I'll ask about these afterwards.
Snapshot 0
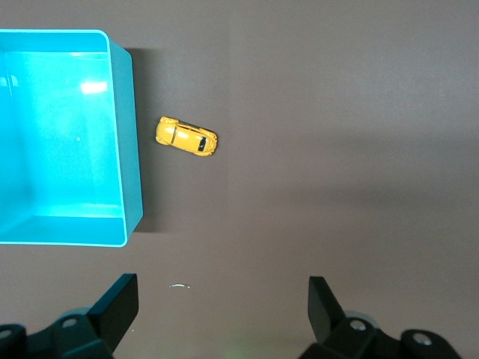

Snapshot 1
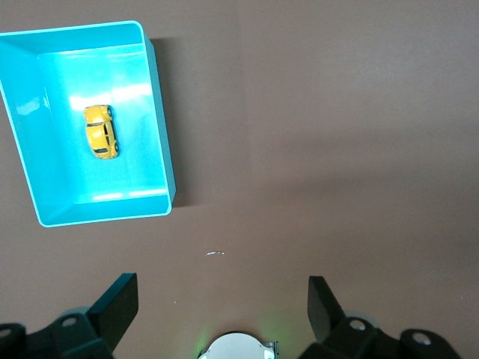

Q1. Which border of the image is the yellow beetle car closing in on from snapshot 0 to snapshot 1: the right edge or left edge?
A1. left edge

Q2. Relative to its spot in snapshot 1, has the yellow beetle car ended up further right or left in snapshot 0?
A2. right

